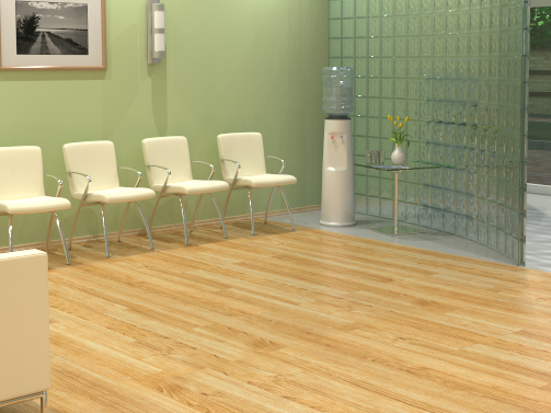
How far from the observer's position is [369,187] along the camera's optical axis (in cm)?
982

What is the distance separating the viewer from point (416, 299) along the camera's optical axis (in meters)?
6.39

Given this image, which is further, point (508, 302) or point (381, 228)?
point (381, 228)

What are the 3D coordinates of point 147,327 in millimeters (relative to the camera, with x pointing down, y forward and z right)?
(704, 5796, -751)

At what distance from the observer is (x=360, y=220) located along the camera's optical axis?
376 inches

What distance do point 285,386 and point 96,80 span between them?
4.45 meters

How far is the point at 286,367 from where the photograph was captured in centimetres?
501

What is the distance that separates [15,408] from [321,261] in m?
3.53

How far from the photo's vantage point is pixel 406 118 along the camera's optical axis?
343 inches

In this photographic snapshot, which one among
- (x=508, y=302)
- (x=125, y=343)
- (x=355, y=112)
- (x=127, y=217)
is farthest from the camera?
(x=355, y=112)

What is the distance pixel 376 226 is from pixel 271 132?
1.46 m

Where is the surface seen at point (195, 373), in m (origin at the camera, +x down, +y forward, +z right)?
(0.83, 4.94, -0.40)

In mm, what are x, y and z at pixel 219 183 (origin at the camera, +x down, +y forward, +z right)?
(-203, 8515, -486)

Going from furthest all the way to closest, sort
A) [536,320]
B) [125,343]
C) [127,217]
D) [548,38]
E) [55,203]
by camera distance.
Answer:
[548,38], [127,217], [55,203], [536,320], [125,343]

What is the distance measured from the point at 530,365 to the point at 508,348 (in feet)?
0.95

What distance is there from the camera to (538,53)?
36.9 ft

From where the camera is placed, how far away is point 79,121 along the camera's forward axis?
8341mm

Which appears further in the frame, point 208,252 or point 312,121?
point 312,121

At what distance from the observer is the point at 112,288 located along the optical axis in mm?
6772

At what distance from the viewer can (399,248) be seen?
26.7ft

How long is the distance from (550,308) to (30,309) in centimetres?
340

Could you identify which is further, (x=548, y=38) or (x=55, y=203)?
(x=548, y=38)

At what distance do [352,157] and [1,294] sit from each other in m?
5.51
